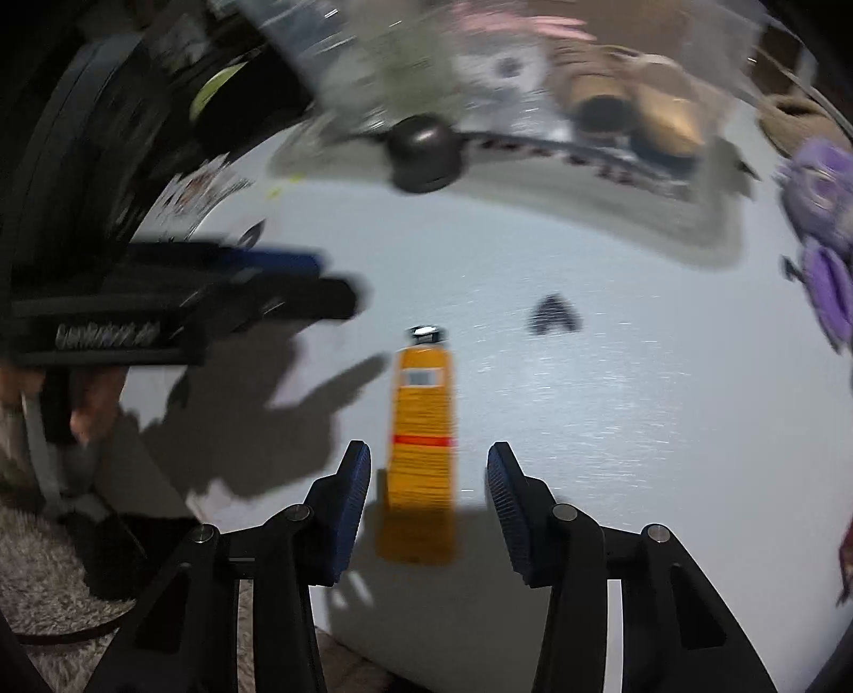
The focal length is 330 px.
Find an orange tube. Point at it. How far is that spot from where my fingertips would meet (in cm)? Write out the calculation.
Where the fingertips would meet: at (432, 457), depth ≈ 12.9 cm
Orange tube: at (424, 427), depth ≈ 15.4 cm
Ahead = object depth - fingertip depth = 15.4 - 12.9 = 2.5 cm
Right of the fingertips ≈ -0.4 cm
Down from the fingertips ≈ -0.8 cm
Straight-line distance = √(ahead² + right² + down²) = √(2.5² + (-0.4)² + (-0.8)²) = 2.7 cm
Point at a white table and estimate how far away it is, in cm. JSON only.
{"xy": [613, 400], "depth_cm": 13.9}
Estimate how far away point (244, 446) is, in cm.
18.2
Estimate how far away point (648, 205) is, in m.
0.16
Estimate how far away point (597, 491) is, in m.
0.13
